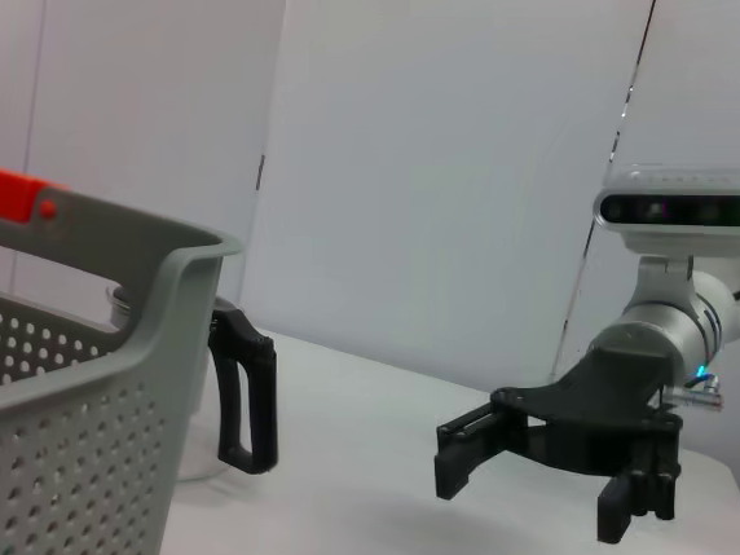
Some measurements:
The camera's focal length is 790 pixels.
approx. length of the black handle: 11.0 centimetres.
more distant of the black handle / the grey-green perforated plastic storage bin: The black handle.
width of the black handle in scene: 3.9 centimetres.
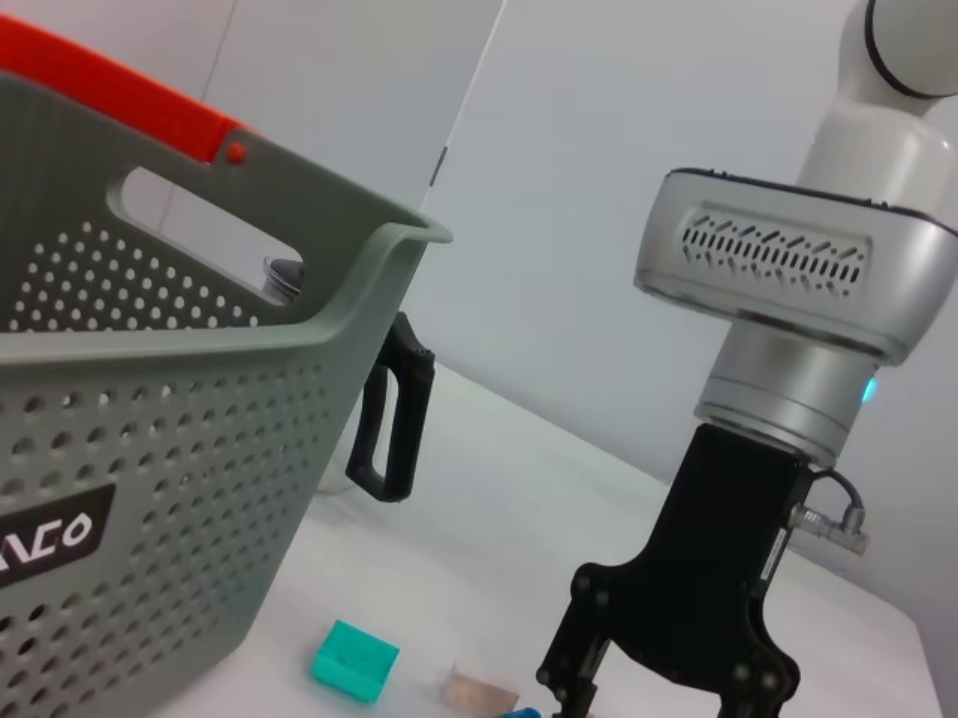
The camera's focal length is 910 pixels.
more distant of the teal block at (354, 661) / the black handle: The black handle.
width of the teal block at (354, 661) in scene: 3.1 centimetres.
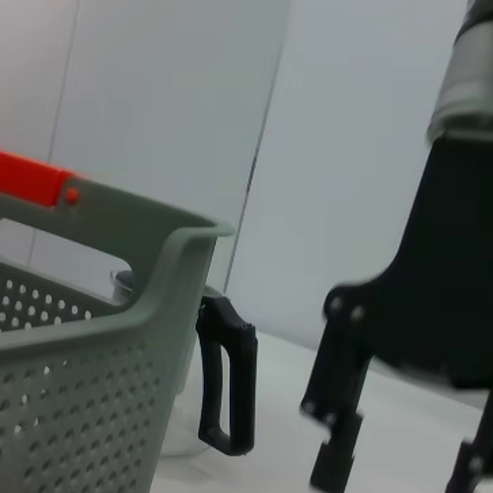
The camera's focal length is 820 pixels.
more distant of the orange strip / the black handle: The black handle.
